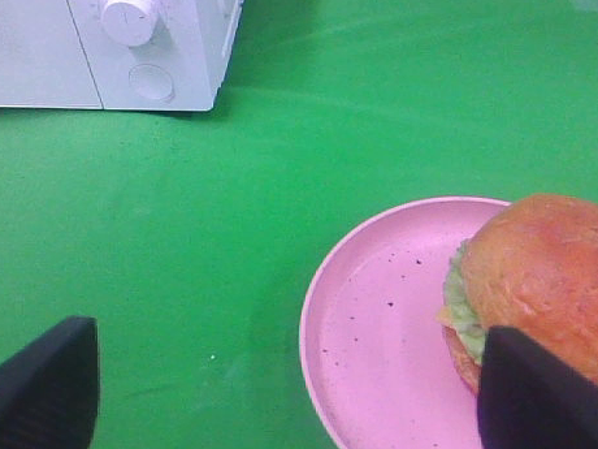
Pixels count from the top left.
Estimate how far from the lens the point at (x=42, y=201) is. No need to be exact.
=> approx. 50 cm
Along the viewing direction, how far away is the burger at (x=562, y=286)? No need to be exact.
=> approx. 31 cm
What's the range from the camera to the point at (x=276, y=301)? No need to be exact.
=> approx. 43 cm
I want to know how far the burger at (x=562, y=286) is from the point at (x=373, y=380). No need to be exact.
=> approx. 13 cm
